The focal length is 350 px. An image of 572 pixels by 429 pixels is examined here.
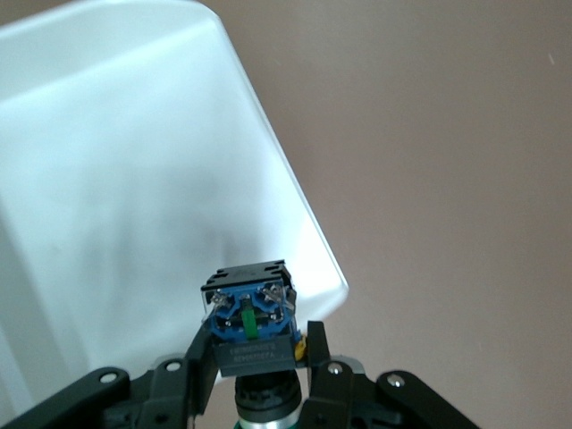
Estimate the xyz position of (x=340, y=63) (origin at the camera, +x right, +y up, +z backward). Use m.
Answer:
(0.055, 0.162, -0.364)

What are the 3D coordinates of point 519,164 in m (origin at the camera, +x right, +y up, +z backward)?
(0.249, 0.055, -0.369)

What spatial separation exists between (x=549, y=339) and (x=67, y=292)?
0.453m

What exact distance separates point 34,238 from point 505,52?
49.5 centimetres

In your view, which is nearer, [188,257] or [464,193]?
[188,257]

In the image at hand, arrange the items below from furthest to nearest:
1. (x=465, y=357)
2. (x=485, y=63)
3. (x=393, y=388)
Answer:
1. (x=485, y=63)
2. (x=465, y=357)
3. (x=393, y=388)

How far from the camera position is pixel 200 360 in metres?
0.125

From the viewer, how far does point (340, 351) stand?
33.9cm

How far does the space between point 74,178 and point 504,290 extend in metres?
0.416

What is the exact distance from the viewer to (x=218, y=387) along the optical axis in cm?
29.7

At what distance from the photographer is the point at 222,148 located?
0.287 m

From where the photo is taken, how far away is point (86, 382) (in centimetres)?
10.7

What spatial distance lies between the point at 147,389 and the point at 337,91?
32.8cm

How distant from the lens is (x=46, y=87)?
0.898 ft

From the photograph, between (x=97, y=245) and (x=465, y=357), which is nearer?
(x=97, y=245)

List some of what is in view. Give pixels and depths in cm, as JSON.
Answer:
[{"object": "button", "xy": [248, 319], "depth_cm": 13.1}]

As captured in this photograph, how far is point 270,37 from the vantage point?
1.203ft

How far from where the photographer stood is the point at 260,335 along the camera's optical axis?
131 millimetres
